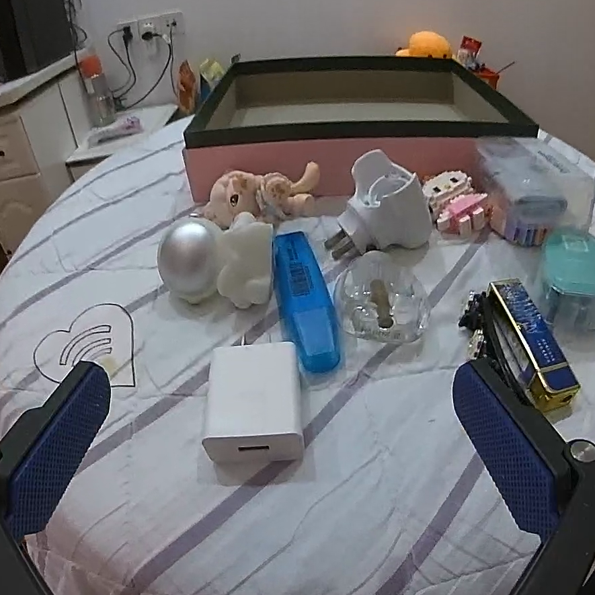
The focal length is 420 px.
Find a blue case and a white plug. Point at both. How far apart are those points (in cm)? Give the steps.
Blue case: pixel (305, 309), depth: about 20.5 cm
White plug: pixel (386, 212), depth: about 23.7 cm
Gap in the image plane: about 7.1 cm
Depth gap = 23.7 - 20.5 = 3.2 cm
Distance = sqrt(gap in the image plane^2 + depth gap^2) = sqrt(7.1^2 + 3.2^2) = 7.8 cm
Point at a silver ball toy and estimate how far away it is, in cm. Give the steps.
Pixel: (191, 262)
Opposite edges: (185, 301), (193, 216)
Span in the image = sqrt((193 - 185)^2 + (301 - 216)^2) = 85 px
Real span: about 4.8 cm
Distance = focal length * real span / span in the image = 420 * 4.8 / 85 = 23.7 cm
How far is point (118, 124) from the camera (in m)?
1.328
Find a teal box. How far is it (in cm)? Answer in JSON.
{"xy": [581, 282], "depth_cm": 17.2}
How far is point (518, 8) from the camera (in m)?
1.169
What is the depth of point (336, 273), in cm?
24.6
